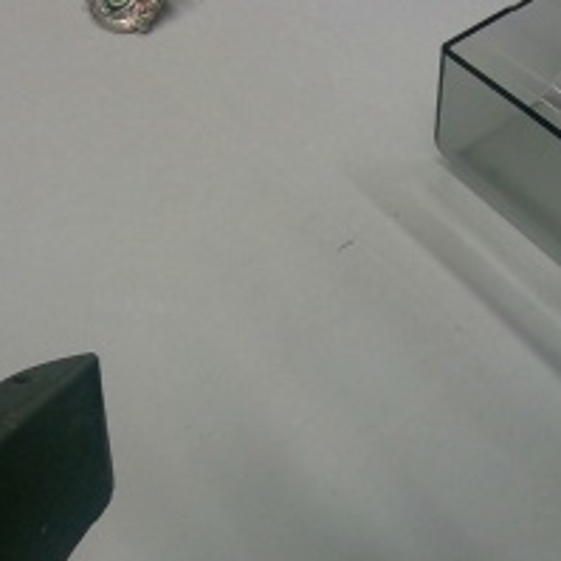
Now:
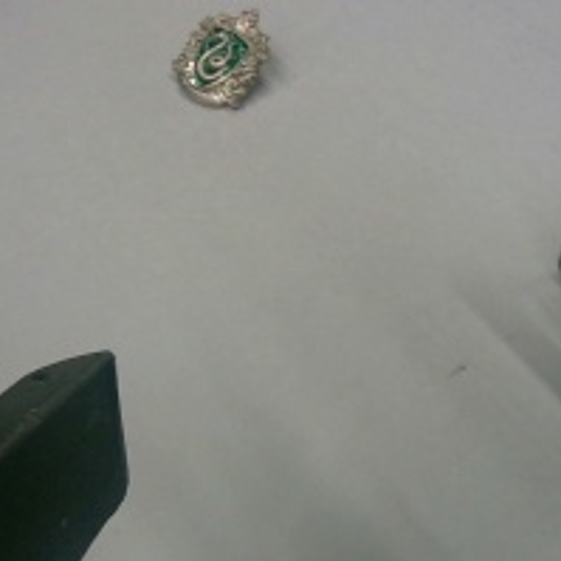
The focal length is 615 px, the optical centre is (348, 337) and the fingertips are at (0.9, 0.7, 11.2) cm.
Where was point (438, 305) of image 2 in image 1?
[328, 189]
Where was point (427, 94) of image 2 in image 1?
[326, 9]
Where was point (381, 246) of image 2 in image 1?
[279, 143]
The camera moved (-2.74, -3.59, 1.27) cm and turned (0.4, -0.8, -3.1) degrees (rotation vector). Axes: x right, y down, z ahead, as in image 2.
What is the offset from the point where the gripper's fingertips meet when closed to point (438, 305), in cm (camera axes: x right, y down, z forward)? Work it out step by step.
In image 1: (328, 189)
Lens distortion: small
Without the rotation = (328, 189) rotated by (-0.4, 0.8, 3.1) degrees = (345, 193)
Shift in y = 193 - 305 = -112 px
Pixels from centre = 193 - 337 = -144 px
Depth = (focal length * move down - pixels from centre * move ahead) / shift = (615 * (-3.59) - (-144) * 1.27) / (-112) = (-2207.85 - (-182.88)) / (-112) = -2024.97 / (-112) = 18.1 cm
Right of the camera = (x - centre x) * depth / focal length = (438 - 348) * 18.1 / 615 = 2.6 cm
Down from the camera = (y - centre y) * depth / focal length = (305 - 337) * 18.1 / 615 = -0.9 cm
From the fingertips = (right, down, depth) - fingertips = (2.6, -0.9, 18.1) - (0.9, 0.7, 11.2) = (1.7, -1.6, 6.9) cm
If I closed now, would that point be between the fingertips? no
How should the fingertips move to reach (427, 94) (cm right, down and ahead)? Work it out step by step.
In image 1: (326, 9)
Lens distortion: small
Without the rotation = (326, 9) rotated by (-0.4, 0.8, 3.1) degrees = (352, 14)
Shift in y = 14 - 94 = -80 px
Pixels from centre = 14 - 337 = -323 px
Depth = (focal length * move down - pixels from centre * move ahead) / shift = (615 * (-3.59) - (-323) * 1.27) / (-80) = (-2207.85 - (-410.21)) / (-80) = -1797.64 / (-80) = 22.5 cm
Right of the camera = (x - centre x) * depth / focal length = (427 - 348) * 22.5 / 615 = 2.9 cm
Down from the camera = (y - centre y) * depth / focal length = (94 - 337) * 22.5 / 615 = -8.9 cm
From the fingertips = (right, down, depth) - fingertips = (2.9, -8.9, 22.5) - (0.9, 0.7, 11.2) = (2.0, -9.6, 11.3) cm
If I closed now, would that point be between the fingertips? no
